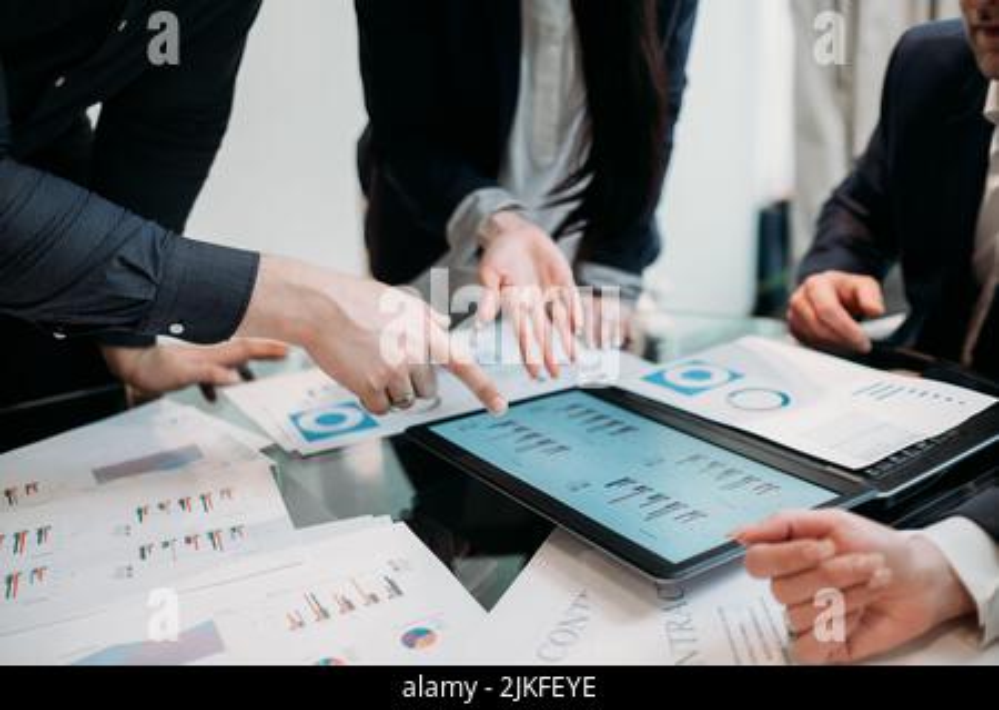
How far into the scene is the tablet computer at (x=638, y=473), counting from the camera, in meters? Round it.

0.92 m

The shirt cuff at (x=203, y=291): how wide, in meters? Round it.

0.08 m

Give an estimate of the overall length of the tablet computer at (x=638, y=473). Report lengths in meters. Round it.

0.31 m

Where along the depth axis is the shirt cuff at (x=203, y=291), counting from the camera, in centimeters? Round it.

93 cm

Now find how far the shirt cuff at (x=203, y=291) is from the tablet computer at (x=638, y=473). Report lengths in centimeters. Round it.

32 cm

